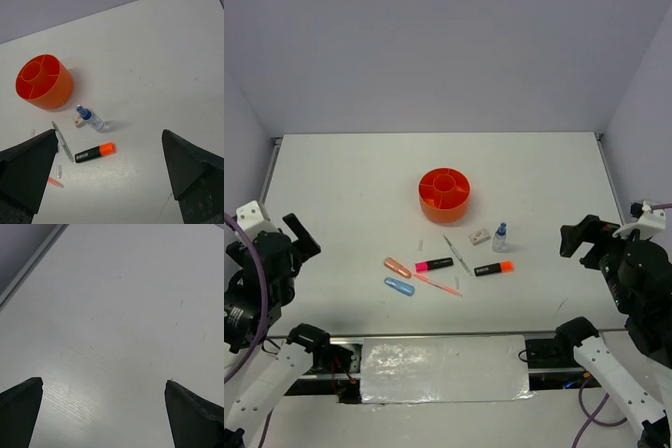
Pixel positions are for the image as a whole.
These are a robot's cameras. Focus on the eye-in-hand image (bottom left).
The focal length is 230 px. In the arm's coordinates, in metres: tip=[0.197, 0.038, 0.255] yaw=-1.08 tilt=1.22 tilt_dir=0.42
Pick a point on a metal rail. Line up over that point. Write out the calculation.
Metal rail: pixel (2, 305)
Going straight down, the gripper lands at: (80, 415)
Offset right in the picture ≈ -0.157 m
Offset up in the picture ≈ 0.197 m
Picture right, in the arm's axes = (cos(yaw), sin(yaw)) = (cos(-1.08), sin(-1.08)) = (0.471, -0.882)
Picture up, in the arm's axes = (-sin(yaw), cos(yaw)) = (0.882, 0.471)
Move = offset right · picture right + offset up · picture up = -0.157 · (0.471, -0.882) + 0.197 · (0.882, 0.471) = (0.100, 0.231) m
Target = tip + move = (0.197, 0.038) + (0.100, 0.231) = (0.297, 0.269) m
Length of the move = √(0.100² + 0.231²) = 0.252 m
Lined up to begin with (within 0.02 m)? 0.252 ≥ 0.02, so no
